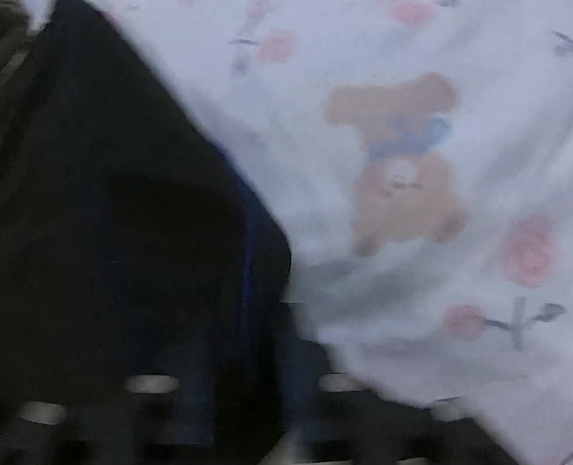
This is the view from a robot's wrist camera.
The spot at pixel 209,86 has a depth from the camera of 153 millimetres.
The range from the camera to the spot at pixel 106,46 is 188 millimetres.
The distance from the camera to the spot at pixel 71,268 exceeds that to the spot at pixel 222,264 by 26 millimetres.
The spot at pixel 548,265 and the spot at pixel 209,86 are 153 millimetres apart.
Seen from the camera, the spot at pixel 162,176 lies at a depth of 146 millimetres.
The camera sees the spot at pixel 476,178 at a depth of 106 millimetres.
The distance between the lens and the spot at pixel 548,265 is 92 millimetres.
